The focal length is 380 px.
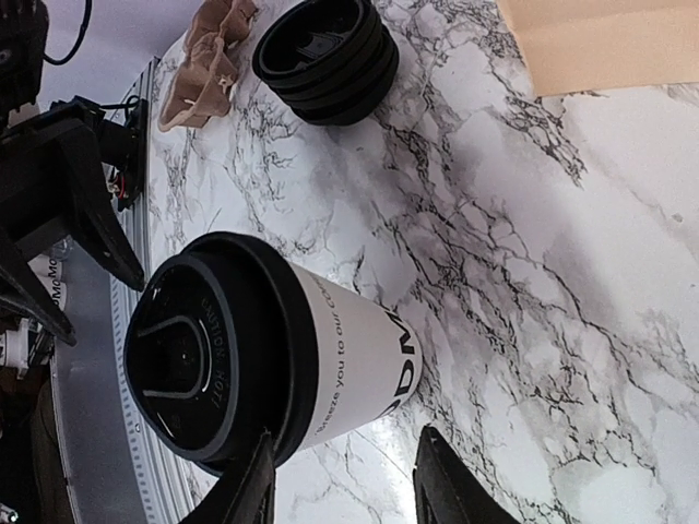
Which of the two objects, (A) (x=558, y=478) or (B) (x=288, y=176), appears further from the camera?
(B) (x=288, y=176)

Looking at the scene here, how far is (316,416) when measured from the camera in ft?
0.351

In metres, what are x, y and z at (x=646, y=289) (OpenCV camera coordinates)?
(0.145, 0.014, 0.137)

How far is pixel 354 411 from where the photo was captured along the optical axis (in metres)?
0.129

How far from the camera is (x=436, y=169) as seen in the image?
0.215 metres

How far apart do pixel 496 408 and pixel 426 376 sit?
0.140ft

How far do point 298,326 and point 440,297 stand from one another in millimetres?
117

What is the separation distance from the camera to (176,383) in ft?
0.392

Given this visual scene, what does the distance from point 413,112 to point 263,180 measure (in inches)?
5.34

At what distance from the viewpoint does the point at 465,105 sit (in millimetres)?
210

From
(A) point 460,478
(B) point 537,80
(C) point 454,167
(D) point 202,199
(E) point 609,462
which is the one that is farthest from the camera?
(D) point 202,199

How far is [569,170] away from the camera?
16.9 cm

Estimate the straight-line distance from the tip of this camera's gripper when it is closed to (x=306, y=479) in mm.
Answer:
165

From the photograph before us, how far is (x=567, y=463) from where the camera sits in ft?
0.465

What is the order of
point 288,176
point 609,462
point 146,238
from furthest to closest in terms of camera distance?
point 146,238 > point 288,176 > point 609,462

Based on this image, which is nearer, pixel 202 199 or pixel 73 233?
pixel 73 233

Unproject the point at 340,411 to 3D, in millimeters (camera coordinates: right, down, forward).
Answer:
(0, 50, 118)

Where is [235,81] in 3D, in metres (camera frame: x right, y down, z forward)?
(-0.114, -0.193, 0.368)

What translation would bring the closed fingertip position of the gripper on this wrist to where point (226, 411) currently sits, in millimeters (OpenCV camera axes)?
(-32, -10, 1)

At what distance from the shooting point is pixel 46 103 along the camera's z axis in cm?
57.1

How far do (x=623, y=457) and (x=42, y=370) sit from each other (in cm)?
118.9

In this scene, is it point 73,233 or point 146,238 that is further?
point 146,238

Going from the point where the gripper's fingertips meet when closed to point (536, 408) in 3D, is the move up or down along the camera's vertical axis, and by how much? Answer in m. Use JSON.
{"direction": "down", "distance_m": 0.022}

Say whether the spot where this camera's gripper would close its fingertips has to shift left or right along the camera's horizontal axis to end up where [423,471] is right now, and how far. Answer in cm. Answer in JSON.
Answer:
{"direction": "right", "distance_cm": 2.0}

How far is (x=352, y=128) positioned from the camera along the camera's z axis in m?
0.259

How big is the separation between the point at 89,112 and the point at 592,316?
27.4cm

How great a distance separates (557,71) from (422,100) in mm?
93
